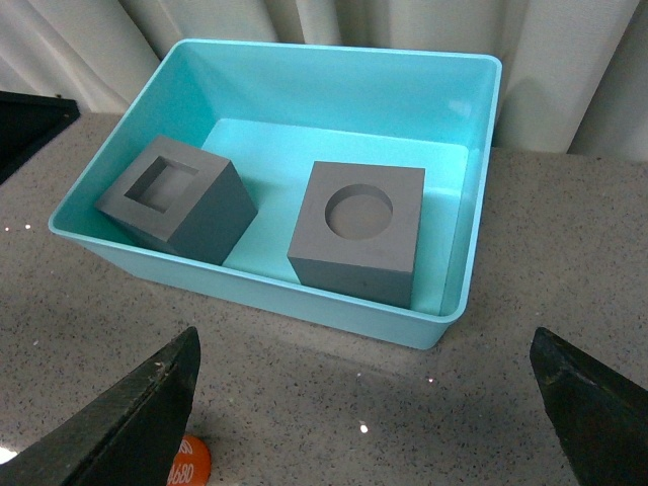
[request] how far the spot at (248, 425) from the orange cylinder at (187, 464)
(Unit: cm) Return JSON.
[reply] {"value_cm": 5.3}
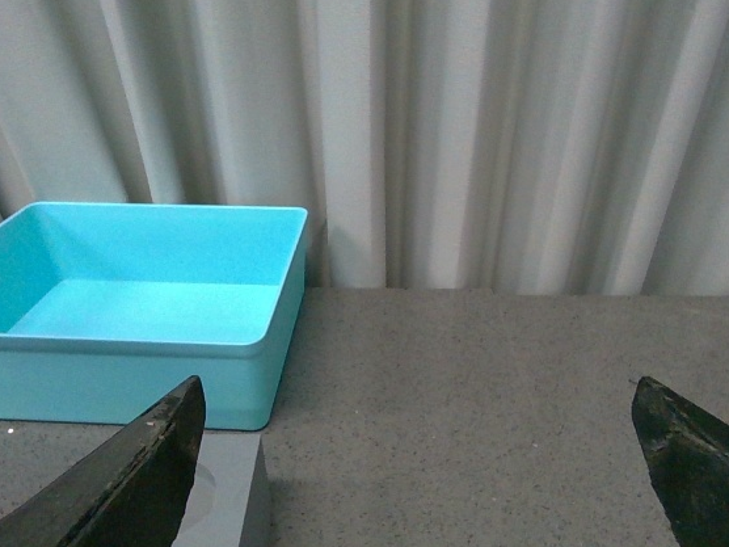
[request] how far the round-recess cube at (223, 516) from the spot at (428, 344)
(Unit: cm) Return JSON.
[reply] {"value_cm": 29.5}
